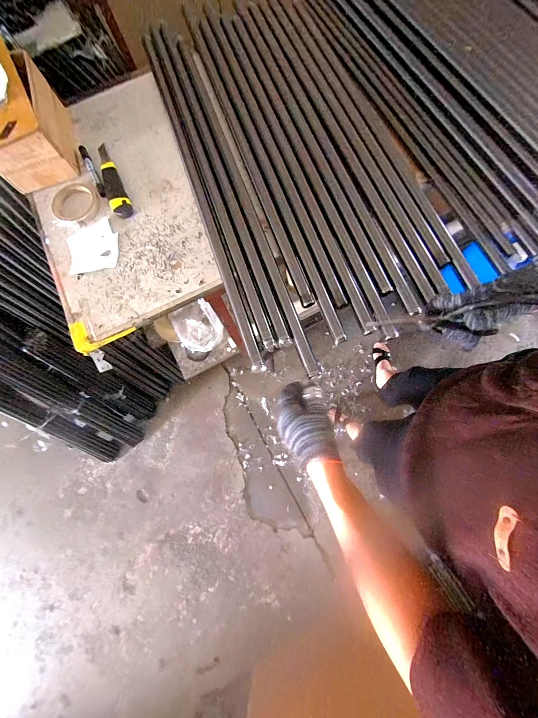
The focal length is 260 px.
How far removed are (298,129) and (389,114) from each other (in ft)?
0.617

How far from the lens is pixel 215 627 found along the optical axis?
3.539 feet

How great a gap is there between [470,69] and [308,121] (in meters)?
0.298

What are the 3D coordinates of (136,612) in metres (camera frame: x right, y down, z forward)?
(-0.549, 1.046, 1.089)

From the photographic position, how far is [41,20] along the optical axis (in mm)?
670

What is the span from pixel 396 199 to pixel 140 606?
164.8 cm

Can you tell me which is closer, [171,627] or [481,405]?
[481,405]

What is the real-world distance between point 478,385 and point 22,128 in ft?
2.695

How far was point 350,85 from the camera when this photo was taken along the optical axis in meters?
0.556

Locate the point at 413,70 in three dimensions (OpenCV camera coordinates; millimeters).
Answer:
(288, -576, 527)

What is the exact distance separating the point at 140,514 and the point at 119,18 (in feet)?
5.778

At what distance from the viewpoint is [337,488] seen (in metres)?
0.313

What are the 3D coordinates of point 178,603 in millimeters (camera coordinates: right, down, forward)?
(-376, 1017, 1100)

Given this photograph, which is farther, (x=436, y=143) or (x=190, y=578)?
(x=190, y=578)

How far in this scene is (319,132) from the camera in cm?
53.6

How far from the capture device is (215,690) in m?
1.032

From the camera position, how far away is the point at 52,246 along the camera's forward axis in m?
0.523

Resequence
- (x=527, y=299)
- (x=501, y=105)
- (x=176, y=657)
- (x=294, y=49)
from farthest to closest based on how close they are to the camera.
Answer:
(x=176, y=657) > (x=294, y=49) > (x=501, y=105) > (x=527, y=299)

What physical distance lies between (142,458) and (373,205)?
4.273ft

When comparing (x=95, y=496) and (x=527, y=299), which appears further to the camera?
(x=95, y=496)

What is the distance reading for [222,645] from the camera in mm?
1068

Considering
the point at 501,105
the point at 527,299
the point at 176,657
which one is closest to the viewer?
the point at 527,299

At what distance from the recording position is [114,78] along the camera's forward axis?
3.582 ft
